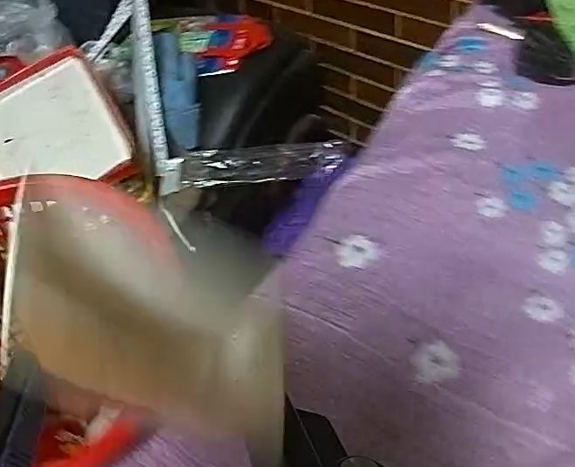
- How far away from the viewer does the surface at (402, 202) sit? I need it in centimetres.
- 33.8 cm
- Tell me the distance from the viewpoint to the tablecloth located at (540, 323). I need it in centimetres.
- 27.5 cm
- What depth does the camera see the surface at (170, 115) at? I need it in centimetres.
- 84.2 cm
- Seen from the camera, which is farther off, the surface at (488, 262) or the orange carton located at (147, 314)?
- The surface at (488, 262)
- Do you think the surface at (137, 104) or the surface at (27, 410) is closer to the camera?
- The surface at (27, 410)
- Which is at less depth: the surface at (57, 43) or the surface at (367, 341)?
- The surface at (367, 341)
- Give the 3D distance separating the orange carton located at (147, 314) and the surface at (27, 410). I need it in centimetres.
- 3.1 cm
